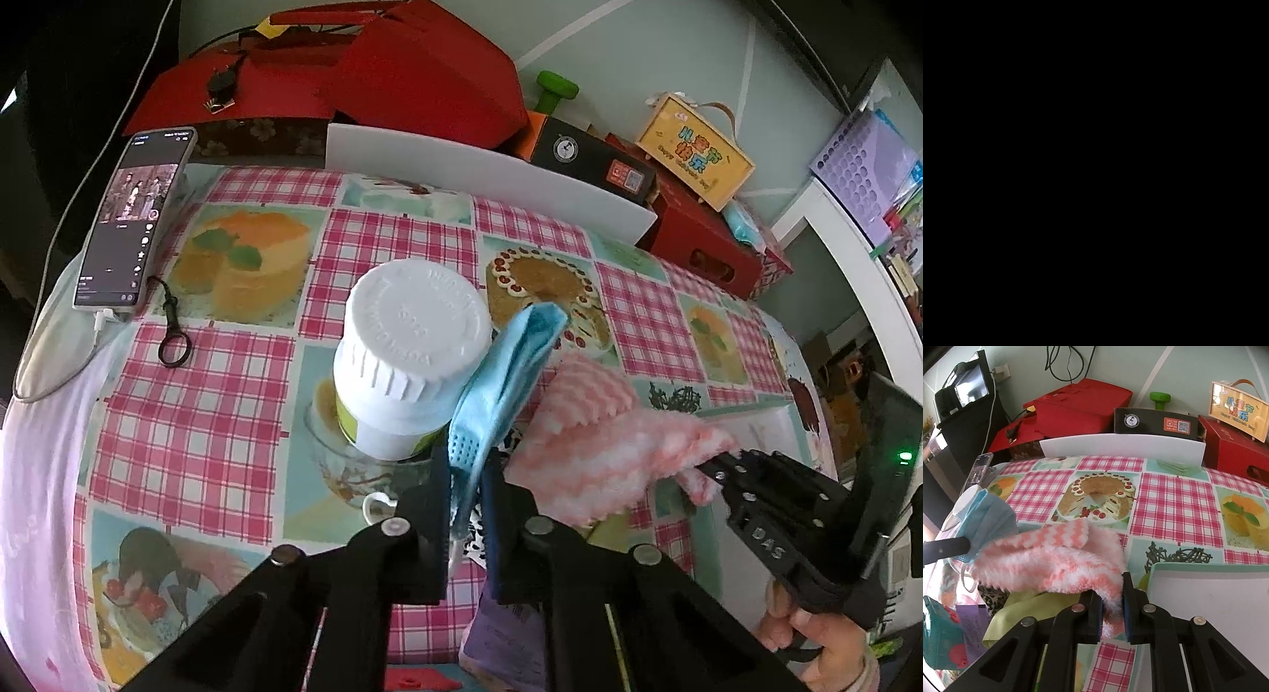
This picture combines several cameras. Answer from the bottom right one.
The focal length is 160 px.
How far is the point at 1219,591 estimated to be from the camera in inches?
4.81

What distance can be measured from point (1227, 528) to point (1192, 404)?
1.682 feet

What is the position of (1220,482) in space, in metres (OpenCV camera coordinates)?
(0.214, -0.070, 0.220)

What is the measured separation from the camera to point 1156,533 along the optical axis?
0.187 metres

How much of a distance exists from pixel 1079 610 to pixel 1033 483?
287 mm

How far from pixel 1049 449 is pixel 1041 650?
0.441 metres

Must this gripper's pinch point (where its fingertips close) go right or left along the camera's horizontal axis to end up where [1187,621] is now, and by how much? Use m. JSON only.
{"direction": "right", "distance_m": 0.034}

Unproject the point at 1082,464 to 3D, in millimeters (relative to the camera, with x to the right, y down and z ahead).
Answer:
(-26, -107, 309)

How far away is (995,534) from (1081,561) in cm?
11.1

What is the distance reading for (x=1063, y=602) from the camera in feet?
0.415

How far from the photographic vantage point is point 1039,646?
0.193 ft

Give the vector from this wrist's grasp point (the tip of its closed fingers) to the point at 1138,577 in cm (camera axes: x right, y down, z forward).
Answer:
(3.1, 1.3, 3.3)

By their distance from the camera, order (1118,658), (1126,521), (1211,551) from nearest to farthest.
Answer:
(1118,658)
(1211,551)
(1126,521)

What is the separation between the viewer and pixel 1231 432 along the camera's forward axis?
0.963 ft

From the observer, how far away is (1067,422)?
0.342 m

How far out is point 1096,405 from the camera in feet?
1.081

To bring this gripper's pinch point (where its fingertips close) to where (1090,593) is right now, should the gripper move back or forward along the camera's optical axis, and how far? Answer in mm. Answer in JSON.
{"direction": "back", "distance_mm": 33}

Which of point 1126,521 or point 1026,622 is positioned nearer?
point 1026,622

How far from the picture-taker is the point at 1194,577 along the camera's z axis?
13.7 cm

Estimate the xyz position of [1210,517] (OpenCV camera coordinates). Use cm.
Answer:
(15.6, -0.5, 18.4)

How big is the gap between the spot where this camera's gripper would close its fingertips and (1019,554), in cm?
8.4

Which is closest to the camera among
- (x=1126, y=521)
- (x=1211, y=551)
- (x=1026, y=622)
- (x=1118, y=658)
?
(x=1026, y=622)

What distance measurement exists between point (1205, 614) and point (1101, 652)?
108mm

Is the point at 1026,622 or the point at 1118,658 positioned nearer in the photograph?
the point at 1026,622

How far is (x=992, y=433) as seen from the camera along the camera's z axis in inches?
20.13

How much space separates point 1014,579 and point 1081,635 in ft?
0.282

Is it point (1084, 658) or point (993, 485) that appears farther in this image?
point (993, 485)
